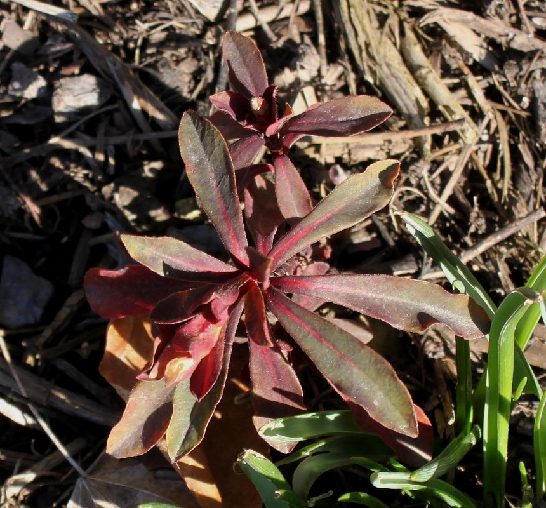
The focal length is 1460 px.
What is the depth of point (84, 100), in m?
0.517
